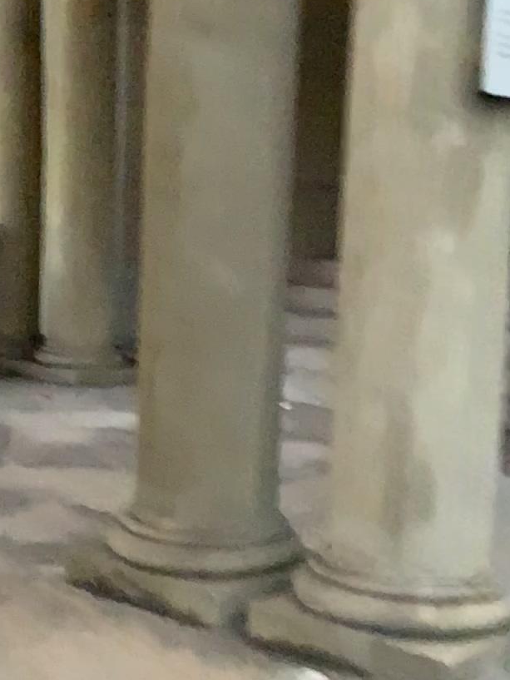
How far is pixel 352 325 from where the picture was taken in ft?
10.6

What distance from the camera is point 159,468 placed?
3.67m

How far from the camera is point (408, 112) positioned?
315cm

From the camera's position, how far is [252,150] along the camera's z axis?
3.55 meters

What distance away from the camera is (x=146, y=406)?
3652 mm

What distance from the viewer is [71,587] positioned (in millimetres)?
3791

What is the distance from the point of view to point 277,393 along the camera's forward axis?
3.67 m

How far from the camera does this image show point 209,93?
3.53 m

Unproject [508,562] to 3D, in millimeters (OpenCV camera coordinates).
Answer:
(837, 738, 4469)

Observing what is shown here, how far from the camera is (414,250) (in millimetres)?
3159
